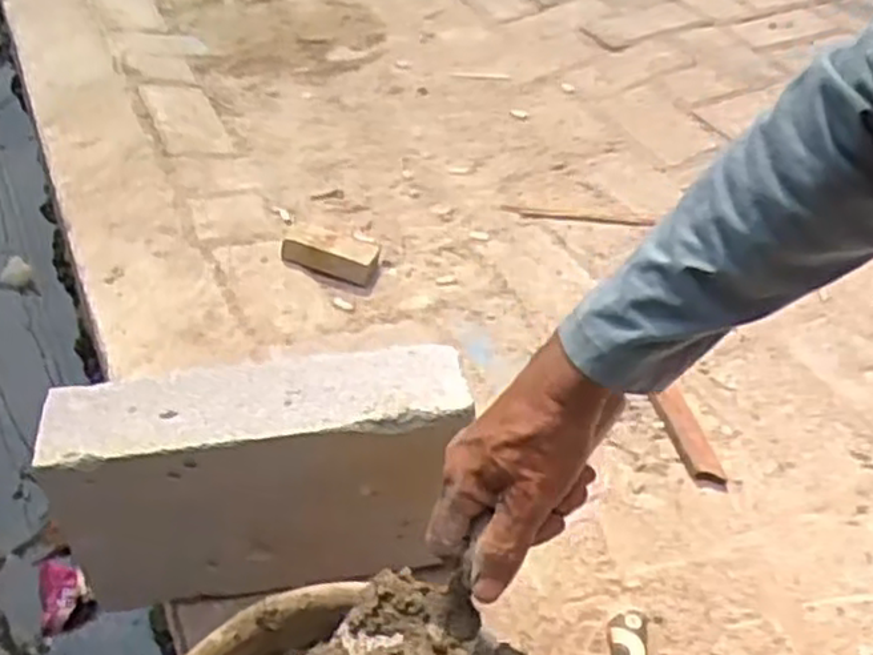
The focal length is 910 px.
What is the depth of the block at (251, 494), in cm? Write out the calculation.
Edge pixels: (33, 469), (473, 414)
Real size: about 35.3 cm
Size in the image = sqrt((473 - 33)^2 + (469 - 414)^2) = 443 px
Distance from the camera = focal length * real size / size in the image = 910 * 35.3 / 443 = 72.5 cm
